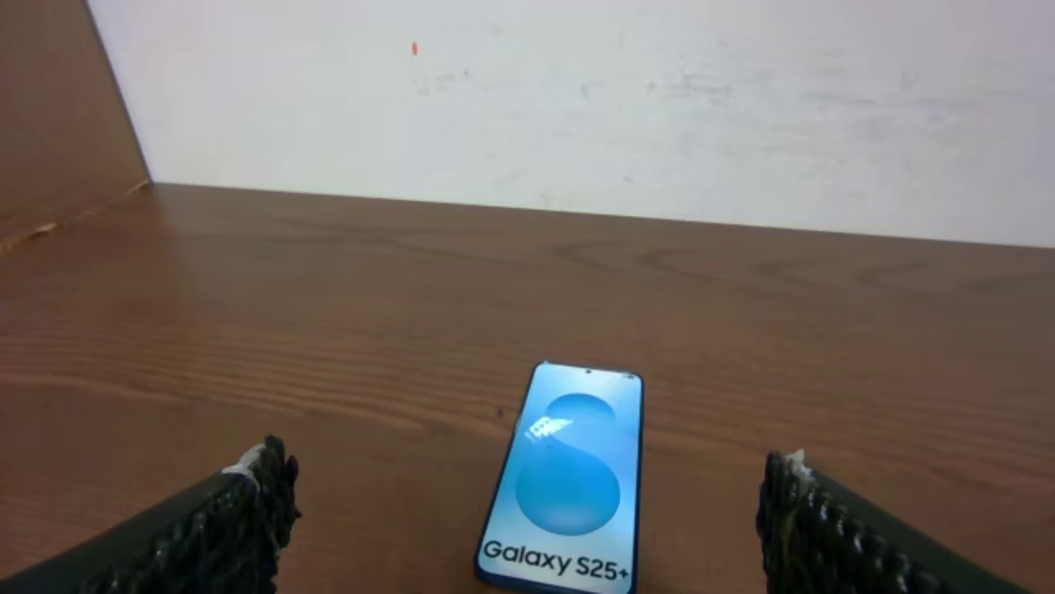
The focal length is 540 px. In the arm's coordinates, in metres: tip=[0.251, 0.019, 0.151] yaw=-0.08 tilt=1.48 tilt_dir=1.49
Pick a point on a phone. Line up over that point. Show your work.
Phone: at (557, 537)
Going straight down, the gripper lands: below the image
Gap right in the image ≈ 0.018 m
Gap up in the image ≈ 0.098 m
Image right, in the arm's axes = (cos(yaw), sin(yaw)) = (cos(-0.08), sin(-0.08)) = (0.997, -0.080)
Image up, in the arm's axes = (-sin(yaw), cos(yaw)) = (0.080, 0.997)
Move = gap right × image right + gap up × image up = 0.018 × (0.997, -0.080) + 0.098 × (0.080, 0.997) = (0.026, 0.096) m
New position = tip + move = (0.251, 0.019) + (0.026, 0.096) = (0.277, 0.115) m
Distance to move = √(0.026² + 0.096²) = 0.099 m
Already lined up (within 0.02 m)? 0.099 ≥ 0.02, so no
